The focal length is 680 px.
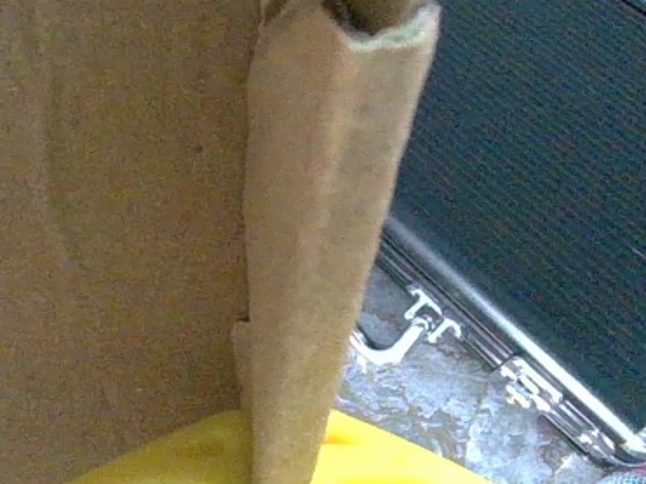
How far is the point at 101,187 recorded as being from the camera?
3.13 inches

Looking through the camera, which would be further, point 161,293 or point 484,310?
point 484,310

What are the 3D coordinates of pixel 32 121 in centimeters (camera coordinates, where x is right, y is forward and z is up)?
(-3.3, 7.3, 1.4)

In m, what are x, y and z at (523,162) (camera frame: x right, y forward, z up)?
(0.093, 0.327, 0.038)

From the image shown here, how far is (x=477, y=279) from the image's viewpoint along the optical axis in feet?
0.992

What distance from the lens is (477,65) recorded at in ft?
1.142

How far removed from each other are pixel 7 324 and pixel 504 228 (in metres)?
0.254

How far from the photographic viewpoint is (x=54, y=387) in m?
0.096

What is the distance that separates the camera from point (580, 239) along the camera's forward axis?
0.312 meters

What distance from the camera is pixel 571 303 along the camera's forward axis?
0.300 m

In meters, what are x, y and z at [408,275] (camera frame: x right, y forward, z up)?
(0.040, 0.333, -0.016)

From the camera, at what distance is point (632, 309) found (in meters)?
0.301

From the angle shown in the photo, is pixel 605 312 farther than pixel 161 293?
Yes

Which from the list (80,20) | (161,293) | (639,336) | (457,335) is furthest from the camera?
(457,335)

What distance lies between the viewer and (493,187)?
0.320 meters

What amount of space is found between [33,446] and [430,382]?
26.7cm

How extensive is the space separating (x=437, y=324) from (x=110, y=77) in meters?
0.276

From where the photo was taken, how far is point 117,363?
9.4cm

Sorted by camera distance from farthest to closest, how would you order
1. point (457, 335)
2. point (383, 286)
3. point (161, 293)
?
point (383, 286)
point (457, 335)
point (161, 293)

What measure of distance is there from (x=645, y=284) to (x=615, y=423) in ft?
0.202

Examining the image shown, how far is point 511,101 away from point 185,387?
0.283 metres

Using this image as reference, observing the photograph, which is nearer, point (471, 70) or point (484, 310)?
point (484, 310)

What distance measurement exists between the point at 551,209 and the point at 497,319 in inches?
2.31
